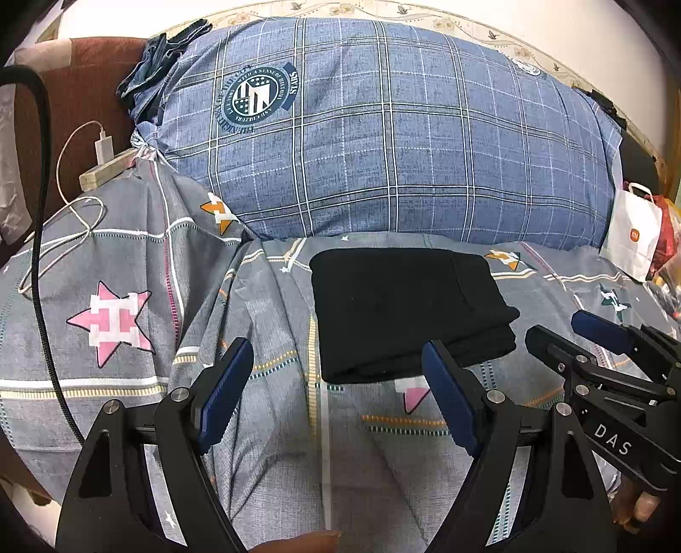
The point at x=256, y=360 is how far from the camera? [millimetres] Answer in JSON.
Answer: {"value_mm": 244}
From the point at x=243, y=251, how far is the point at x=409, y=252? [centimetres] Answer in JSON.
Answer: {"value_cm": 27.2}
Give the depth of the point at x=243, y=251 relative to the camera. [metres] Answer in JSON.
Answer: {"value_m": 0.419}
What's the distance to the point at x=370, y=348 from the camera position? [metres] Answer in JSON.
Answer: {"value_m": 0.205}
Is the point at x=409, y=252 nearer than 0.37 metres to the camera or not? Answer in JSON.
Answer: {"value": true}
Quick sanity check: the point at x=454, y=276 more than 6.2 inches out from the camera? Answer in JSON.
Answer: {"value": true}
